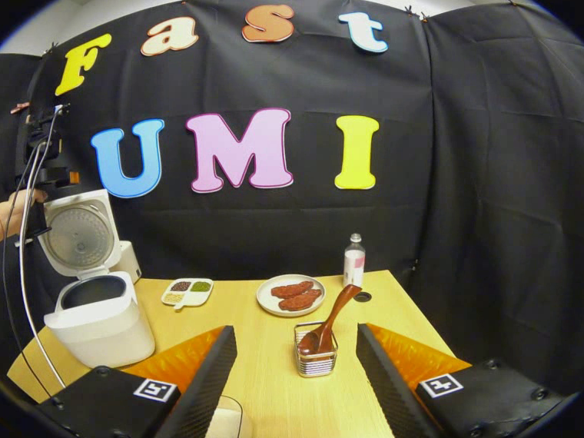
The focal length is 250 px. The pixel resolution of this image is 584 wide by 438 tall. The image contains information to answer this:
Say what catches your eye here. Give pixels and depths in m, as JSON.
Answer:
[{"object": "chopstick holder", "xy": [316, 357], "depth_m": 0.378}, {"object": "counter", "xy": [277, 399], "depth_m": 0.337}]

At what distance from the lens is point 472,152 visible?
0.703 metres

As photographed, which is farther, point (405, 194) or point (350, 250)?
point (405, 194)

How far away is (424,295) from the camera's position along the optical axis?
0.932m

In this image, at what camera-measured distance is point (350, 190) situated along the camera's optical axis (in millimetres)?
877

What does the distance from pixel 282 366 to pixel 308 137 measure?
0.771m

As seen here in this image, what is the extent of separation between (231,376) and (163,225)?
659 millimetres

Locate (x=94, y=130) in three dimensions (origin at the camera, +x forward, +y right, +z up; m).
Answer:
(0.663, -0.771, 0.395)

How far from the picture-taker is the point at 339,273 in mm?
963

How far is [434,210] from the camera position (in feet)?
2.945

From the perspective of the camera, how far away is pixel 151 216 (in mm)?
818

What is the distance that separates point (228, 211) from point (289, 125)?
0.399 m

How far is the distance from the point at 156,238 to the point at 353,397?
2.845ft

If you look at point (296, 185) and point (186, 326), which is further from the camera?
point (296, 185)

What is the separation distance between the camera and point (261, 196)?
84.8 cm

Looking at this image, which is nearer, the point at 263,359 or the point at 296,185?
the point at 263,359

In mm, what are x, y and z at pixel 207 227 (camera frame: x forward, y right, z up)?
(855, -306, -33)

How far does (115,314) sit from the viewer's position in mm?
348
